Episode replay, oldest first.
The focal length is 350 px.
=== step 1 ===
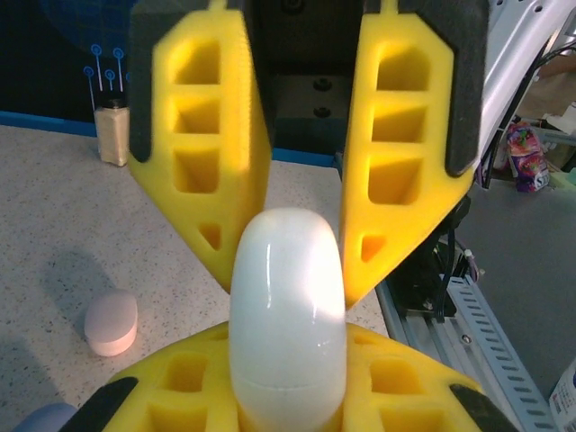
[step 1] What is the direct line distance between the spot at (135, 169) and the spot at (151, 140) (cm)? I get 0.7 cm.
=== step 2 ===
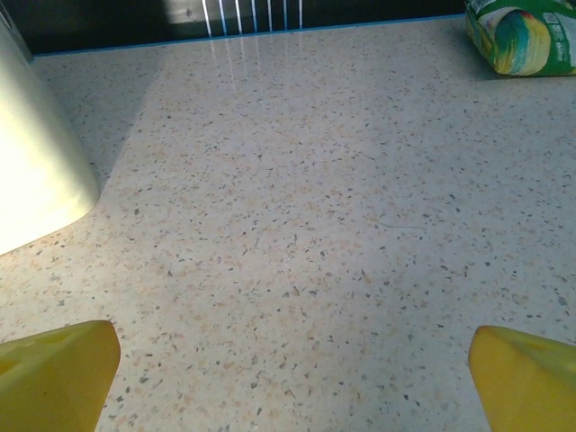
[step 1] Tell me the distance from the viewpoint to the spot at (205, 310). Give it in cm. Its depth is about 34.9 cm.
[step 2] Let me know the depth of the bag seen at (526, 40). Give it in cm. 30.1 cm or so.
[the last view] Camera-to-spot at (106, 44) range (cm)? It's about 41.5 cm away.
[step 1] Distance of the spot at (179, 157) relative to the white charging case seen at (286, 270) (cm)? About 3.8 cm.
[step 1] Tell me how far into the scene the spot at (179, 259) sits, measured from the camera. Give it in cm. 40.1 cm or so.
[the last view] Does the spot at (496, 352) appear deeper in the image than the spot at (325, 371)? no
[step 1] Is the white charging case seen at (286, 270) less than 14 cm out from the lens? yes
